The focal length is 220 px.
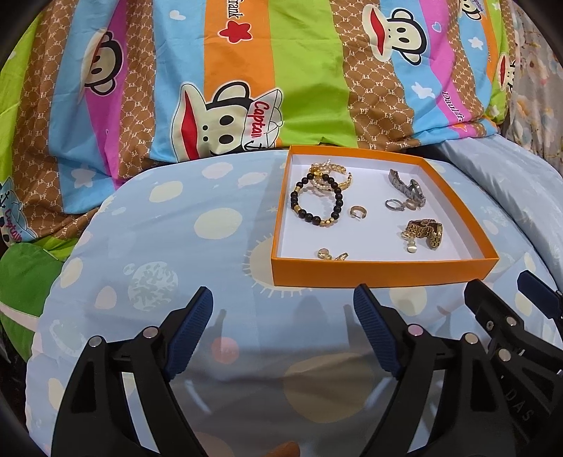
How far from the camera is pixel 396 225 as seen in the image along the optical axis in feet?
0.67

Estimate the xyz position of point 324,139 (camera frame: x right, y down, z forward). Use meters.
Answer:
(0.079, -0.162, 0.366)

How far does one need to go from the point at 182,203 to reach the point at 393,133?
1.311 feet

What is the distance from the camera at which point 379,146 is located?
37.4cm

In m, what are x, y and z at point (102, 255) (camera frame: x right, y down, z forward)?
(-0.200, 0.030, 0.181)

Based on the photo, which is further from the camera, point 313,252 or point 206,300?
point 313,252

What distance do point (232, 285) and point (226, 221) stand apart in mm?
77

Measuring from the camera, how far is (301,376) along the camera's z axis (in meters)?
0.11

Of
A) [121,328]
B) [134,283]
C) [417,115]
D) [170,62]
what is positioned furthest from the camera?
[417,115]

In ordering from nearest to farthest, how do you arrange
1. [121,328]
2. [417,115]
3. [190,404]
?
[190,404] → [121,328] → [417,115]

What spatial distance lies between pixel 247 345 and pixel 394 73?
0.57 meters

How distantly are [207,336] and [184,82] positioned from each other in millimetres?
392

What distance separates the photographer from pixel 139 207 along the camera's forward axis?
0.24 meters

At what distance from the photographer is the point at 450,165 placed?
330 millimetres

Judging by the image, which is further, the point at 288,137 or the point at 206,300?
the point at 288,137

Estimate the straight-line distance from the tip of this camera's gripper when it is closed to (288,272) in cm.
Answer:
1.6

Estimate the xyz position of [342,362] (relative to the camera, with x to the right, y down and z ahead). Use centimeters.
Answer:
(3.8, 8.3, 11.2)

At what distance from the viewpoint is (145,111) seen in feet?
1.15

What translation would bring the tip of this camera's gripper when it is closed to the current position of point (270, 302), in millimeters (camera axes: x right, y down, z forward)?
(-7, 18, 17)

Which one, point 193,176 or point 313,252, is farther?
point 193,176

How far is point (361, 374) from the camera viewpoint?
10.5 cm

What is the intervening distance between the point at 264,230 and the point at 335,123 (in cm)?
27.4

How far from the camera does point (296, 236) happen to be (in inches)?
7.71

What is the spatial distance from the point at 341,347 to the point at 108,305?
0.635ft

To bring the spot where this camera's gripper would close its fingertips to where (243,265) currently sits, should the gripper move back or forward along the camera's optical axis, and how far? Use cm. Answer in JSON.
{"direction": "forward", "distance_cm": 4.3}

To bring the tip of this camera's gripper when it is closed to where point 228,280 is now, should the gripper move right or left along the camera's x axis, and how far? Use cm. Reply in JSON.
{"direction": "left", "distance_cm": 4.1}

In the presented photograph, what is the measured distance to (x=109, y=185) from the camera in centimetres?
36.8
